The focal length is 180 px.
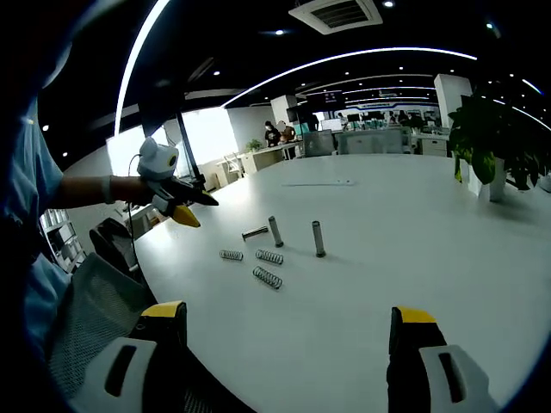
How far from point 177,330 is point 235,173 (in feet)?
16.27

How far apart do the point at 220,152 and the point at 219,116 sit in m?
1.11

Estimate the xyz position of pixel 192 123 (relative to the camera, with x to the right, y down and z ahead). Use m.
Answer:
(-2.420, -2.566, 3.912)

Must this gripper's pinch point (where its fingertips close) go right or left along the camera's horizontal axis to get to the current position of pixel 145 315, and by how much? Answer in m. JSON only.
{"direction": "left", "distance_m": 0.079}

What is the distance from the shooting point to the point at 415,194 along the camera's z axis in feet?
1.26

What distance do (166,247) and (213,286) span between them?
288mm

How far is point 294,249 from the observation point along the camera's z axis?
317 millimetres

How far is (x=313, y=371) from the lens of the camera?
0.13 m

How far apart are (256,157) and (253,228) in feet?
12.15

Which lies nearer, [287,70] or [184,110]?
[287,70]

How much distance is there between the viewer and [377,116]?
14.140 feet

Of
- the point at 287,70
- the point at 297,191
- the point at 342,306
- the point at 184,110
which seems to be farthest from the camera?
the point at 184,110

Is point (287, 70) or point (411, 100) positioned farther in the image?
point (411, 100)

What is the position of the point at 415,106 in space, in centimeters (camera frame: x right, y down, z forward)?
(422.3, -366.7, 386.1)

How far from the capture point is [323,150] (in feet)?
7.97

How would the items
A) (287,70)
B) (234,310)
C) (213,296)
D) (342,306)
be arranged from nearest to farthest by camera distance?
(342,306) < (234,310) < (213,296) < (287,70)

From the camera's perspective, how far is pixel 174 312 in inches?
3.02

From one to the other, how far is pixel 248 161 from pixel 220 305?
13.332ft

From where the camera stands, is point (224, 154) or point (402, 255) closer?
point (402, 255)

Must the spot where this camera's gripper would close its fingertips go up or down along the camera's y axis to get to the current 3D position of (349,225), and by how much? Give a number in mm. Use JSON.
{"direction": "up", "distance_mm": 51}

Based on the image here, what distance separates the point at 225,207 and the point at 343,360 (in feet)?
1.95

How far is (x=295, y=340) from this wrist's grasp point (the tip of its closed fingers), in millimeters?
78

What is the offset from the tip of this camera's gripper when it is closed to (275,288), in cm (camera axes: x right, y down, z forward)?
(-1.6, 3.4, 11.8)

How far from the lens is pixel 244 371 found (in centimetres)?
13.7

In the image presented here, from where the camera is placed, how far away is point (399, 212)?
0.34 metres

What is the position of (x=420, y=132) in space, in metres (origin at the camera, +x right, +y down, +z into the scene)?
(2.303, -1.488, 2.174)

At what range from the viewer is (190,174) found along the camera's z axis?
1.03 meters
